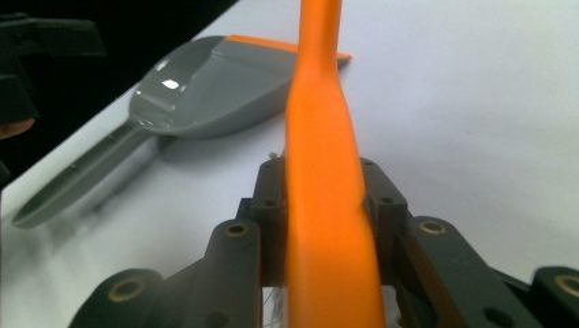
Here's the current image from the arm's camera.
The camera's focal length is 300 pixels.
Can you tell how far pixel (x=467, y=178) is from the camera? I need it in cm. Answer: The depth is 14 cm.
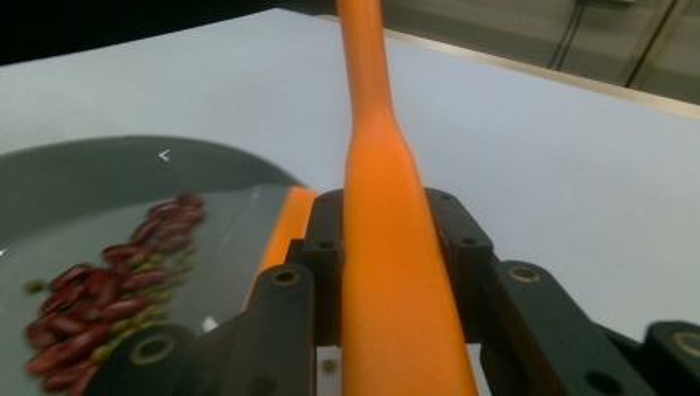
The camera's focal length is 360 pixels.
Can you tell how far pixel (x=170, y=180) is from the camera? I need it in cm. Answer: The depth is 20 cm.
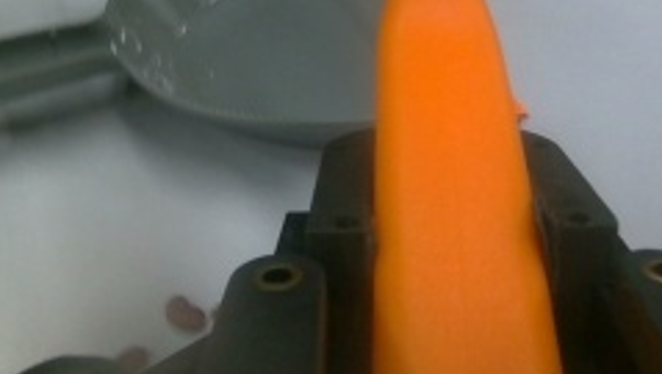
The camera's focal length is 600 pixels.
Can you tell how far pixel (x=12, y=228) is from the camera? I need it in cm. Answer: The depth is 23 cm.
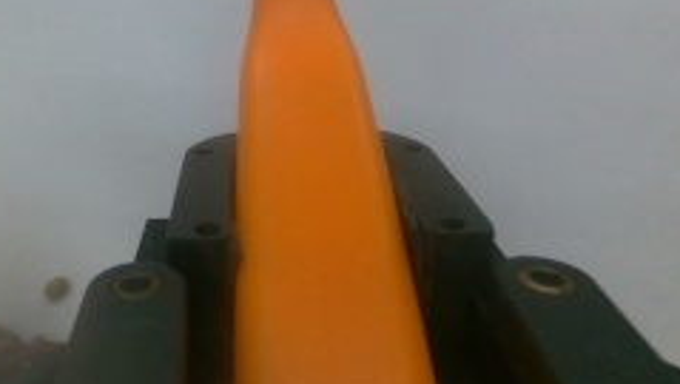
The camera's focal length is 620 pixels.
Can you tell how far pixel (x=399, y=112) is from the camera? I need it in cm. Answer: The depth is 20 cm.
